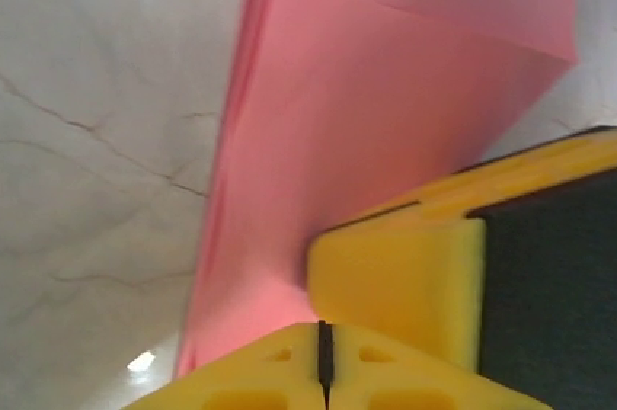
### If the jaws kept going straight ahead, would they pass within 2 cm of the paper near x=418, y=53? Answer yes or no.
No

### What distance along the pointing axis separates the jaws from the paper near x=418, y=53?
Close to 4.9 cm.

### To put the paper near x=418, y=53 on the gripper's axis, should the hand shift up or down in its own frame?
Move the gripper up.

